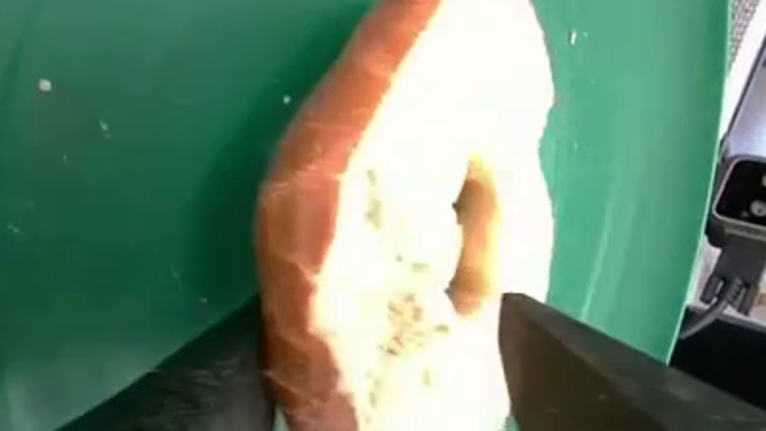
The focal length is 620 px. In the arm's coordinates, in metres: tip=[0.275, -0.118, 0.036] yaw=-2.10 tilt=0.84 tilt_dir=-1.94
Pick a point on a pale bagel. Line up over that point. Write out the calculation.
Pale bagel: pixel (416, 228)
Where the gripper would land: (392, 323)
Offset right in the picture ≈ 0.000 m
Offset up in the picture ≈ 0.018 m
Picture right, in the arm's axes = (cos(yaw), sin(yaw)) = (cos(-2.10), sin(-2.10)) = (-0.505, -0.863)
Picture up, in the arm's axes = (-sin(yaw), cos(yaw)) = (0.863, -0.505)
Move = offset right × picture right + offset up × picture up = 0.000 × (-0.505, -0.863) + 0.018 × (0.863, -0.505) = (0.016, -0.009) m
Target = tip + move = (0.275, -0.118) + (0.016, -0.009) = (0.291, -0.127) m
Length of the move = √(0.016² + (-0.009)²) = 0.018 m
Lined up already (within 0.02 m)? 0.018 < 0.02, so yes
